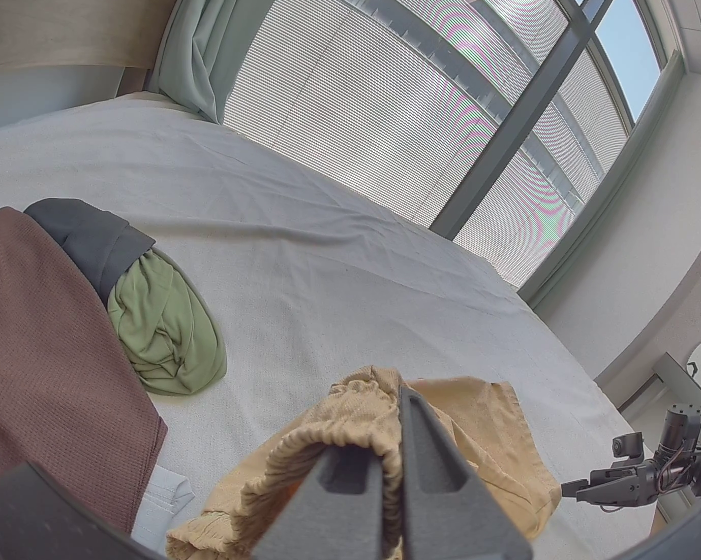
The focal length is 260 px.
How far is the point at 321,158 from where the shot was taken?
1.11 metres

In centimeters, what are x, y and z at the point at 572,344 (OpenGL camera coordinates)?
(156.7, -50.6, -147.5)

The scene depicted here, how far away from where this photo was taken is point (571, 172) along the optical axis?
1.29 m

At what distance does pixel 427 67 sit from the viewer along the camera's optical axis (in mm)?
924

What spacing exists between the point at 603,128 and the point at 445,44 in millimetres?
1365

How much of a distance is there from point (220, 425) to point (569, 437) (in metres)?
0.62

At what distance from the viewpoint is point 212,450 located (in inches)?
7.12

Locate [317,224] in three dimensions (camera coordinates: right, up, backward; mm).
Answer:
(-78, 129, -613)

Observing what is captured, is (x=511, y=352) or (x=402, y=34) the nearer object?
(x=511, y=352)

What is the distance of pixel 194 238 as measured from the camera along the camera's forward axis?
0.35 m

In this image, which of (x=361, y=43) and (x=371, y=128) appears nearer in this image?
(x=361, y=43)

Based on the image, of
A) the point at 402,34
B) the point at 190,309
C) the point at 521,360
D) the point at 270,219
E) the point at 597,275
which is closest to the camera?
the point at 190,309

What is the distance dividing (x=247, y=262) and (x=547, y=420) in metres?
0.63

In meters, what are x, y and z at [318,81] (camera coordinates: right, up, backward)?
(-0.152, 0.792, -0.896)

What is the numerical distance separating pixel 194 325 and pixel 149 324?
0.04 meters

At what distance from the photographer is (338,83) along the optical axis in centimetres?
91.5

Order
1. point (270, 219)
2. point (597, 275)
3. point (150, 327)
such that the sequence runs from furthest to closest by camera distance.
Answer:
point (597, 275)
point (270, 219)
point (150, 327)

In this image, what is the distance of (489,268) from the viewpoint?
1.39 meters

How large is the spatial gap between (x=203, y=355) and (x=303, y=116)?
3.488ft

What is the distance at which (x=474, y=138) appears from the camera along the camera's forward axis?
3.910ft

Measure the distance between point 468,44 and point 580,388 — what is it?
1520 millimetres

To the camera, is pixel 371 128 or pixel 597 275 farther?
pixel 597 275

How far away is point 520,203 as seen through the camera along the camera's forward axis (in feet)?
4.50
